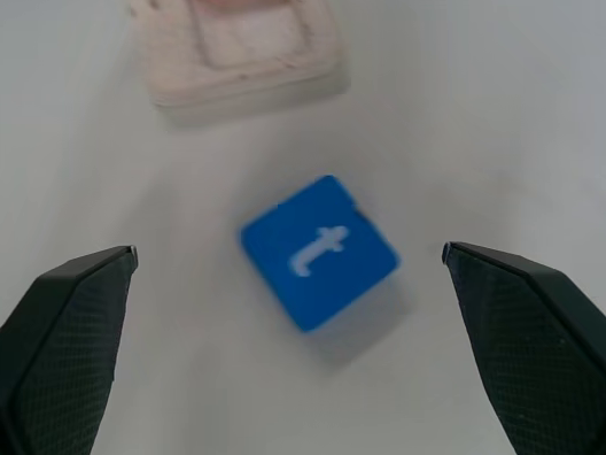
Pixel (x=262, y=392) appears at a camera distance of 0.118 m.
Measured from the camera, the closer of pixel (x=344, y=27) and pixel (x=69, y=288) is pixel (x=69, y=288).
A straight line from pixel (x=265, y=92) to pixel (x=509, y=157) would be 0.079 m long.
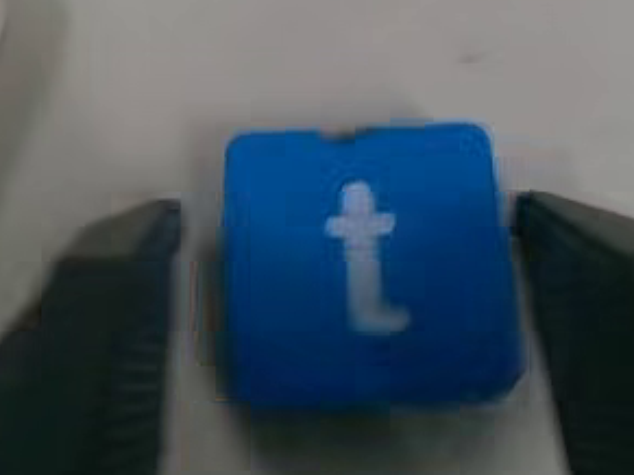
Pixel (x=510, y=347) appears at a camera distance of 0.095 m.
A straight line from pixel (x=118, y=20) to pixel (x=205, y=129) would be 0.020 m long.
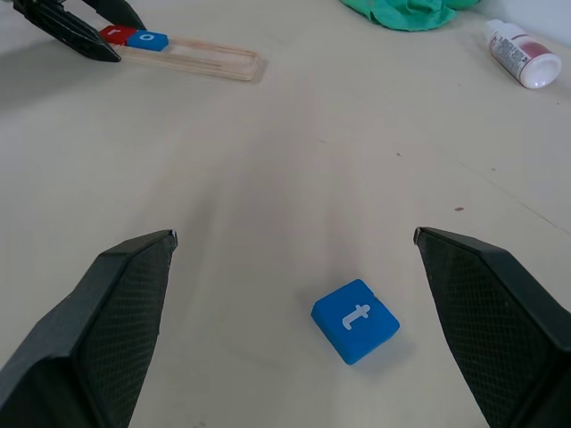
Pixel (x=294, y=337) appears at a camera distance of 0.172 m.
A straight line from pixel (x=542, y=299) to pixel (x=177, y=223) would be 0.196 m long.
